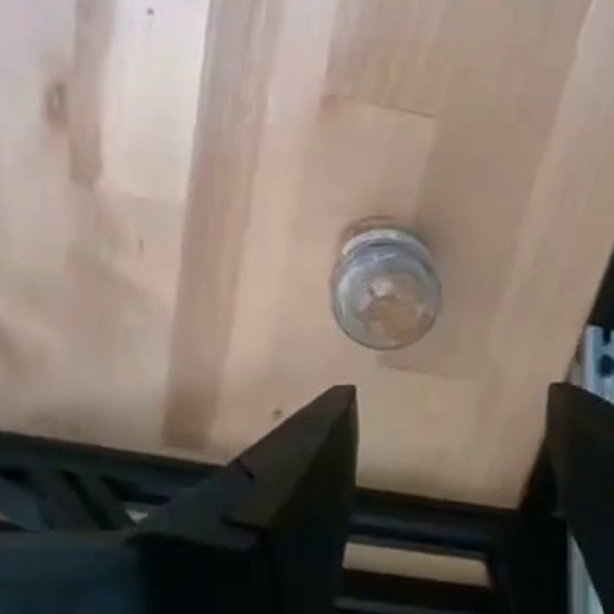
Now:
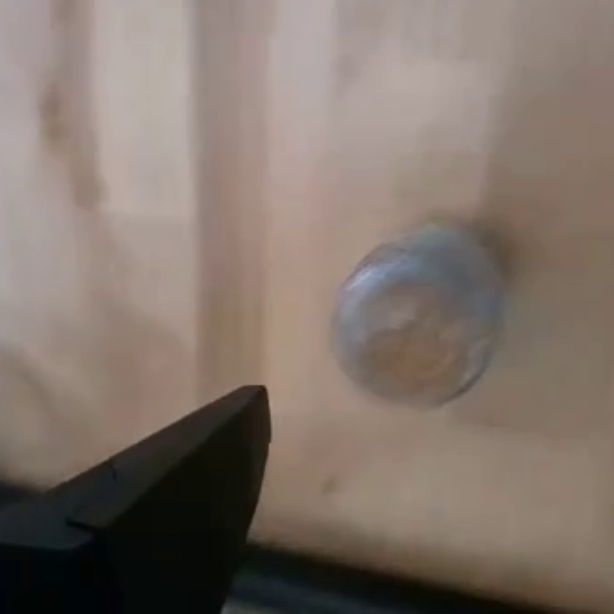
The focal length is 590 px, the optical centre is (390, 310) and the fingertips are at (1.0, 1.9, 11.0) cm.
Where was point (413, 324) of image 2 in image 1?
[393, 296]
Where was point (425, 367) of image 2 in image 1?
[399, 324]
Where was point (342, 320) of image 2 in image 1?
[346, 293]
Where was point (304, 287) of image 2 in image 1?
[273, 263]
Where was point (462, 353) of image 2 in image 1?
[424, 316]
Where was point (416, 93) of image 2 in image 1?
[380, 129]
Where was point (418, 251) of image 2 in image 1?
[391, 246]
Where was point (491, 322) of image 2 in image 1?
[438, 295]
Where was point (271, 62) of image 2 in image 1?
[272, 91]
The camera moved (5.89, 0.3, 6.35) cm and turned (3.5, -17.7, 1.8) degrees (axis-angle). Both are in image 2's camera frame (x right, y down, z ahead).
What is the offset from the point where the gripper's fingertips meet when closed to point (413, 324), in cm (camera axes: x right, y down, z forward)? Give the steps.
Match in image 1: (393, 296)
Lens distortion: small
With the camera's turn undone = (393, 296) rotated by (-3.5, 17.7, -1.8) degrees = (582, 329)
Shift in x = 582 - 413 = 169 px
Pixels from centre = 582 - 390 = 192 px
Depth = (focal length × move right - pixels from centre × move ahead) / shift = (590 × 5.89 - 192 × 6.35) / 169 = (3475.1 - 1219.2) / 169 = 2255.9 / 169 = 13.3 cm
Right of the camera = (x - centre x) × depth / focal length = (413 - 390) × 13.3 / 590 = 0.5 cm
Down from the camera = (y - centre y) × depth / focal length = (324 - 310) × 13.3 / 590 = 0.3 cm
Offset = (right, down, depth) - fingertips = (0.5, 0.3, 13.3) - (1.0, 1.9, 11.0) = (-0.5, -1.6, 2.3) cm
Would the fingertips close on that exact spot? no
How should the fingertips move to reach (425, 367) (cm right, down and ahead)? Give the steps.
Match in image 1: (399, 324)
Lens distortion: small
With the camera's turn undone = (399, 324) rotated by (-3.5, 17.7, -1.8) degrees = (590, 359)
Shift in x = 590 - 425 = 165 px
Pixels from centre = 590 - 390 = 200 px
Depth = (focal length × move right - pixels from centre × move ahead) / shift = (590 × 5.89 - 200 × 6.35) / 165 = (3475.1 - 1270) / 165 = 2205.1 / 165 = 13.4 cm
Right of the camera = (x - centre x) × depth / focal length = (425 - 390) × 13.4 / 590 = 0.8 cm
Down from the camera = (y - centre y) × depth / focal length = (367 - 310) × 13.4 / 590 = 1.3 cm
Offset = (right, down, depth) - fingertips = (0.8, 1.3, 13.4) - (1.0, 1.9, 11.0) = (-0.2, -0.6, 2.4) cm
Would the fingertips close on that exact spot? no
